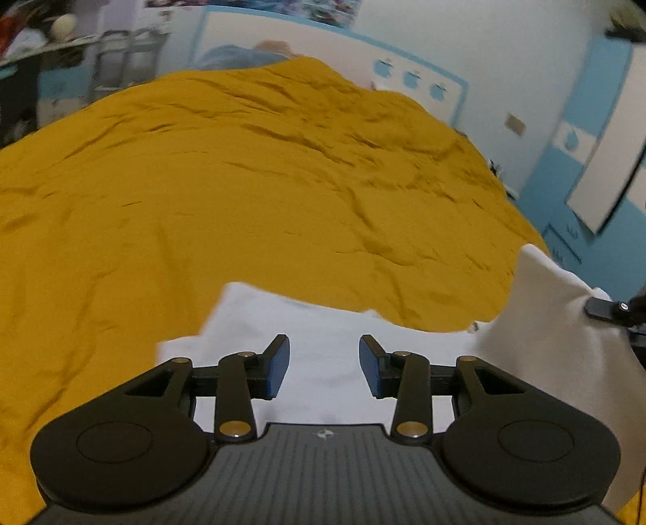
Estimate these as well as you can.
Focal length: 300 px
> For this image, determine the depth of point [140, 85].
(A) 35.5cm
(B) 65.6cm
B
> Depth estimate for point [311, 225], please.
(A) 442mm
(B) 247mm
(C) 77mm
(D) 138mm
A
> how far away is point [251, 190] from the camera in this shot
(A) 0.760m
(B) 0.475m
B
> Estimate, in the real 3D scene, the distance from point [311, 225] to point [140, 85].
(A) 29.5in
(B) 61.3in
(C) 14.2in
A
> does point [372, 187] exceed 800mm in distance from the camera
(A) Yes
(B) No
B
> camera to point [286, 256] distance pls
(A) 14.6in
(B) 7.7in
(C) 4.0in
A
